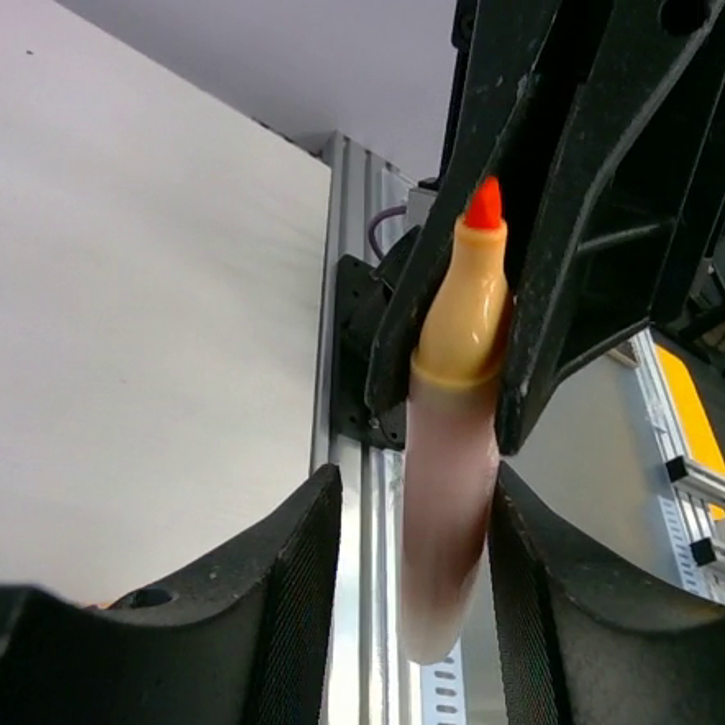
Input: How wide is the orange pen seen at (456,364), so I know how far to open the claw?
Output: Probably around 1.4 cm.
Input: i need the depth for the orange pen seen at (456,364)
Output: The orange pen seen at (456,364) sits about 9.8 cm away.
